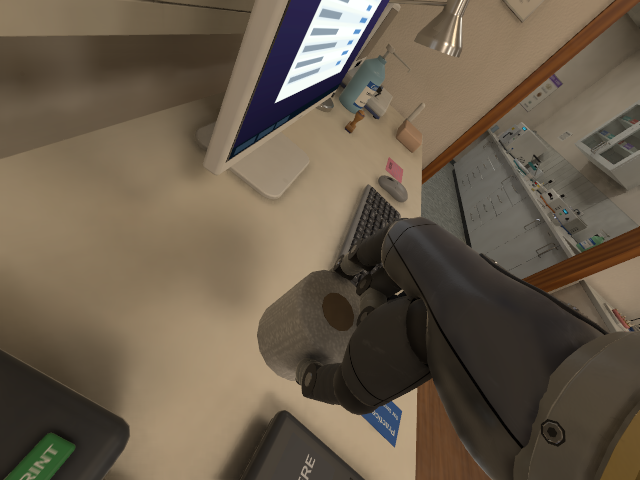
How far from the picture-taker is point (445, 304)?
83 mm

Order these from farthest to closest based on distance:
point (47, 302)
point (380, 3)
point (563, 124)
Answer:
point (563, 124) → point (380, 3) → point (47, 302)

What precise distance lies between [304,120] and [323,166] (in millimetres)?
188

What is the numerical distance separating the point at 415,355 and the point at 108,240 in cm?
36.2

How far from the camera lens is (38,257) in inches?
10.87

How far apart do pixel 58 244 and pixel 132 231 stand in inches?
2.71

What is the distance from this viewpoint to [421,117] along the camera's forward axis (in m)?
1.623

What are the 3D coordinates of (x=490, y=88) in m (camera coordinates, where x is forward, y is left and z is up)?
(1.453, -0.890, 0.791)

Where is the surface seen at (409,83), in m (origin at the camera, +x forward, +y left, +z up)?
(1.543, -0.496, 0.868)

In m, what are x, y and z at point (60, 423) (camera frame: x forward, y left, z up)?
(0.152, 0.141, -0.100)

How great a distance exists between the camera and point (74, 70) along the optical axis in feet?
1.316

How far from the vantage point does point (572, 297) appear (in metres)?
1.893

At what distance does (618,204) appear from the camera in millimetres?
2878

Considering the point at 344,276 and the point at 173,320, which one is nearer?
the point at 344,276

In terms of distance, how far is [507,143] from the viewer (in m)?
4.420

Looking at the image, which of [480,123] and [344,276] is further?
[480,123]

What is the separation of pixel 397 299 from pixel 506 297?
0.036 meters

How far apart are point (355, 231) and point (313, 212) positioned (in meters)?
0.100

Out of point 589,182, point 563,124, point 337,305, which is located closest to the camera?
point 337,305

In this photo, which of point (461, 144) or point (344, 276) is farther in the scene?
point (461, 144)

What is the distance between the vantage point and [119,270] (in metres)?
0.311

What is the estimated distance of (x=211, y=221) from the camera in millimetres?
421

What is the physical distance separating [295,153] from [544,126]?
6.089m
